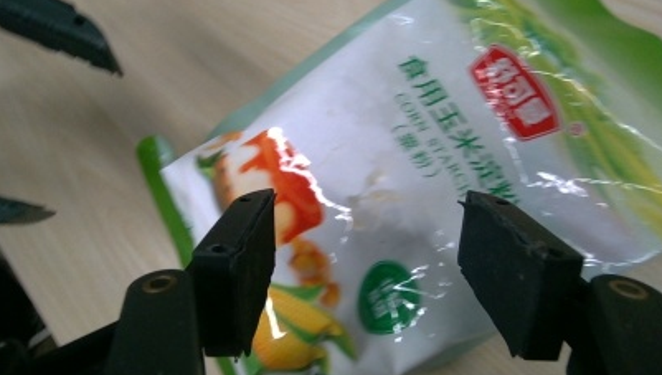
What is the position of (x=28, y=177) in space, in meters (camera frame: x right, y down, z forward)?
(-0.196, -0.006, 0.232)

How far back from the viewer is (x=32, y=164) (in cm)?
23.4

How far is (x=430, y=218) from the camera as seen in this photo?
4.69 inches

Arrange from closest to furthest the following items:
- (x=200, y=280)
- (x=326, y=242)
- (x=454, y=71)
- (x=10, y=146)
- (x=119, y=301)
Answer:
(x=200, y=280), (x=326, y=242), (x=454, y=71), (x=119, y=301), (x=10, y=146)

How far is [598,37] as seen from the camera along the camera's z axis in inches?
5.11

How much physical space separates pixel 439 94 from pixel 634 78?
0.065m

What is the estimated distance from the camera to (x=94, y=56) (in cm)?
12.7

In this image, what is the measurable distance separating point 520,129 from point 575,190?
0.027 m

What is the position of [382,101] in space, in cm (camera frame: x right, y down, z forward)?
(1.9, -3.2, 13.3)

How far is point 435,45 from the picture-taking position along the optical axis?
0.461 ft

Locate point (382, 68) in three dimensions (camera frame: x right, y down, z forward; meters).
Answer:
(0.020, -0.046, 0.139)

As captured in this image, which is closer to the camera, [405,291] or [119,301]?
[405,291]

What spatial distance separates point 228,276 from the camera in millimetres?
61

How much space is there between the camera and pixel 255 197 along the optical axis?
0.280ft

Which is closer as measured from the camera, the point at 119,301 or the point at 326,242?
the point at 326,242

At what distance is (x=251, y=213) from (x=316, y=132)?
0.058 meters

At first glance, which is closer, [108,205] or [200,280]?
[200,280]

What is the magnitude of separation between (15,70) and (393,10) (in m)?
0.281

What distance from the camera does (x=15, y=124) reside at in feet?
0.815

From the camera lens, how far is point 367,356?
0.114 metres

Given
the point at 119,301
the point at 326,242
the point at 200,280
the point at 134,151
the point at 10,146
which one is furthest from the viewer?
the point at 10,146

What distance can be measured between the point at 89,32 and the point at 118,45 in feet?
0.457

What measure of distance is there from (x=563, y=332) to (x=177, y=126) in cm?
20.2
